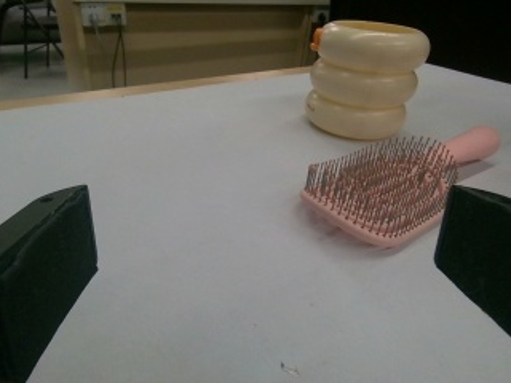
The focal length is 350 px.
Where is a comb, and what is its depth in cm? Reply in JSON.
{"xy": [377, 190], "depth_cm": 23.0}
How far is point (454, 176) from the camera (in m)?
0.28
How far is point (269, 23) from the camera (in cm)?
176.4
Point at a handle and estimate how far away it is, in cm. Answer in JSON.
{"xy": [473, 146], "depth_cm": 29.7}
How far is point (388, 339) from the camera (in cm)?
16.1
